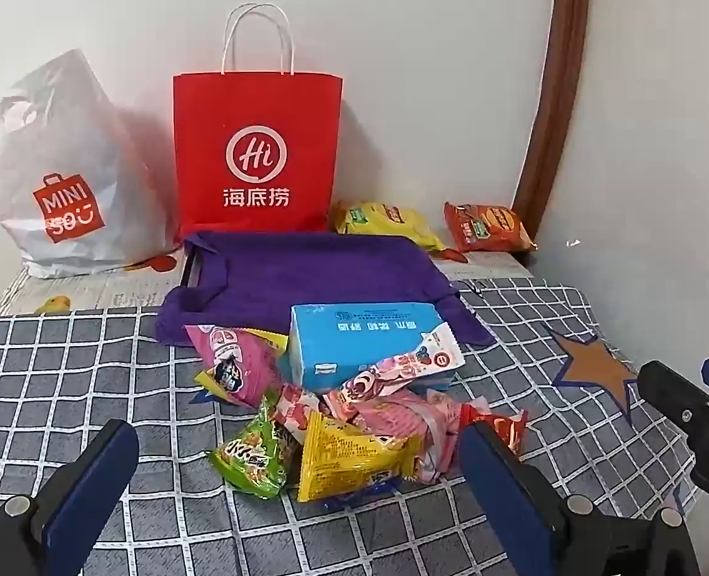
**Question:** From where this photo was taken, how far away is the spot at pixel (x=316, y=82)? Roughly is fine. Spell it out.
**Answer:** Eighteen inches.

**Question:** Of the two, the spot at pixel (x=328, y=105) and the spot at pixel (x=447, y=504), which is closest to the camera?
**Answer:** The spot at pixel (x=447, y=504).

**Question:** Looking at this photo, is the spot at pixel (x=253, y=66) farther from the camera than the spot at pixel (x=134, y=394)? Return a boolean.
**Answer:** True

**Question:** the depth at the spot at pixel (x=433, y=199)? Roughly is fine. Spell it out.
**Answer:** Thirty inches.

